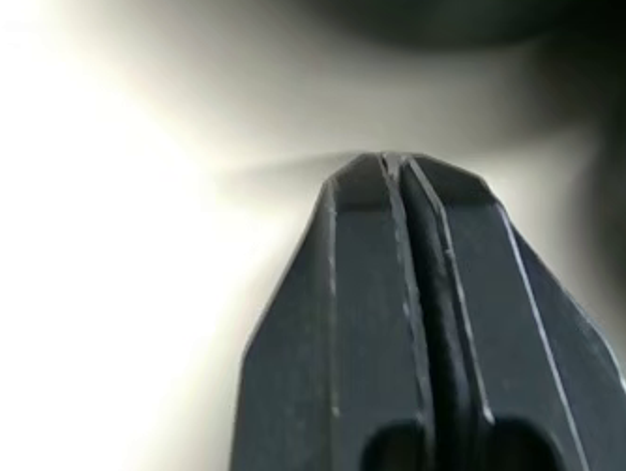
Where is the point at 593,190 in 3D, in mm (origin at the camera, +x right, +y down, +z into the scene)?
(39, -6, 100)

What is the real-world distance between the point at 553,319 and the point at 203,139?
2.35 inches

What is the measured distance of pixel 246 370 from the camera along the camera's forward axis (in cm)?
6.2

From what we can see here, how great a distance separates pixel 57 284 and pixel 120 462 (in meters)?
0.024

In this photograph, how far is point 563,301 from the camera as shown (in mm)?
64

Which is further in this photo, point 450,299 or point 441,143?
point 441,143

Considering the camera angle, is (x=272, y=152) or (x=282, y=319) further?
(x=272, y=152)

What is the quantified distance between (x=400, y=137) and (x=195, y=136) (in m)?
0.029

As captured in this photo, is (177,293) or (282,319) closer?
(282,319)

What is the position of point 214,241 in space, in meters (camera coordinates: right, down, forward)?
(-0.013, 0.001, 0.101)

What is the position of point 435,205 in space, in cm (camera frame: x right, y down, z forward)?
(1.2, -0.3, 7.2)

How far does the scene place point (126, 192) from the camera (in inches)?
4.08

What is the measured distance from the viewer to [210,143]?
10.5 cm

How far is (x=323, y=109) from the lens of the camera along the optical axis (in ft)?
0.347

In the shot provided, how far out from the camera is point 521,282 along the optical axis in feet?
0.212

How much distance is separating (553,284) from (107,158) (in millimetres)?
66

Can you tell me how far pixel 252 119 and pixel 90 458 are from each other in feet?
0.158

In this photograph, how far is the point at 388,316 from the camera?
6.2cm

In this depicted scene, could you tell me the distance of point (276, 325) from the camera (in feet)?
0.213

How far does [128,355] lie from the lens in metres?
0.097
